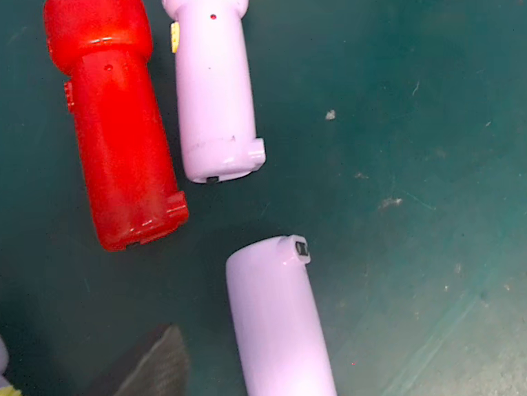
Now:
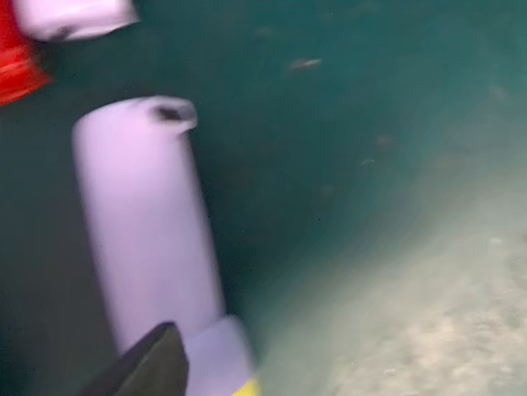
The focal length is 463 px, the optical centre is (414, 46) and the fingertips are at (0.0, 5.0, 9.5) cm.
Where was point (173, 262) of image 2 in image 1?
[311, 385]
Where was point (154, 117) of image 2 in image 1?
[291, 254]
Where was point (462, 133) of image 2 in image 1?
[519, 260]
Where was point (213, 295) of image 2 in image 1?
out of view
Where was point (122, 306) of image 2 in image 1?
out of view
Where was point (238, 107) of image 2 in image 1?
[339, 240]
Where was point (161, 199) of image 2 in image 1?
[297, 328]
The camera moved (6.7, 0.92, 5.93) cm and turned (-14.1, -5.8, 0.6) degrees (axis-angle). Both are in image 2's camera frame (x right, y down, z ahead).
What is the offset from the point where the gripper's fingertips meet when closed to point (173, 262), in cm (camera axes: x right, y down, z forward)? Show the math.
Match in image 1: (311, 385)
Lens distortion: small
Corrected for the turn = (311, 385) rotated by (14.1, 5.8, -0.6) degrees = (372, 231)
Shift in x = 372 − 173 = 199 px
Pixels from centre = 372 − 414 = -42 px
Depth = (focal length × move right − pixels from centre × move ahead) ÷ shift = (463 × 6.7 − (-42) × 5.93) ÷ 199 = (3102.1 − (-249.06)) ÷ 199 = 3351.16 ÷ 199 = 16.8 cm
Right of the camera ≈ -8.7 cm
Down from the camera ≈ 7.3 cm
From the fingertips = (right, down, depth) − fingertips = (-8.7, 7.3, 16.8) − (0.0, 5.0, 9.5) = (-8.7, 2.3, 7.3) cm
Would closing now pinch that exact spot? no
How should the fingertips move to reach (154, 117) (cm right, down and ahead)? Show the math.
Match in image 1: (291, 254)
Lens distortion: small
Corrected for the turn = (291, 254) rotated by (14.1, 5.8, -0.6) degrees = (349, 127)
Shift in x = 349 − 154 = 195 px
Pixels from centre = 349 − 414 = -65 px
Depth = (focal length × move right − pixels from centre × move ahead) ÷ shift = (463 × 6.7 − (-65) × 5.93) ÷ 195 = (3102.1 − (-385.45)) ÷ 195 = 3487.55 ÷ 195 = 17.9 cm
Right of the camera ≈ -10.1 cm
Down from the camera ≈ 2.5 cm
From the fingertips = (right, down, depth) − fingertips = (-10.1, 2.5, 17.9) − (0.0, 5.0, 9.5) = (-10.1, -2.5, 8.4) cm
Would closing now pinch that exact spot? no
